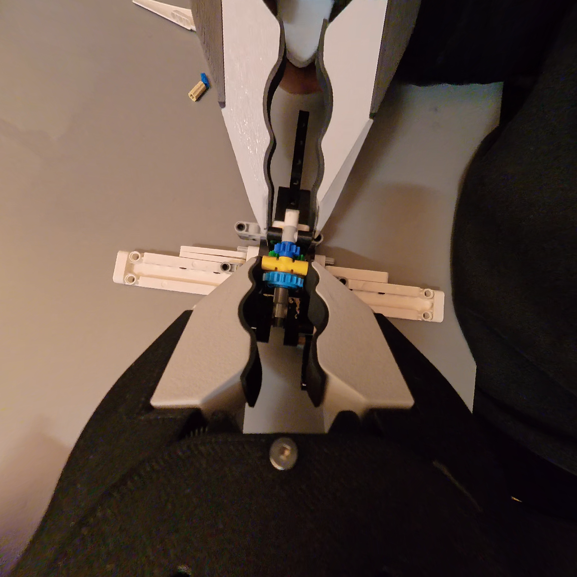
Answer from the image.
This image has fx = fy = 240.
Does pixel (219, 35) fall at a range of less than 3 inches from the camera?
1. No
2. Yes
1. No
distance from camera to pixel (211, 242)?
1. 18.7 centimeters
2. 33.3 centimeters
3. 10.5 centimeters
1. 18.7 centimeters
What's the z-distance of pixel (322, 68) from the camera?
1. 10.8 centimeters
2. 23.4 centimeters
1. 10.8 centimeters
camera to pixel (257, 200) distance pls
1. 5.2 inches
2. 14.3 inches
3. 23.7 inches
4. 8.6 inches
1. 5.2 inches
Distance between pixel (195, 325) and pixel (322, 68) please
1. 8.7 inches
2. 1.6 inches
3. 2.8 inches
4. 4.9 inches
4. 4.9 inches
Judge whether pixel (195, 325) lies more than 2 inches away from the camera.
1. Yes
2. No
1. Yes
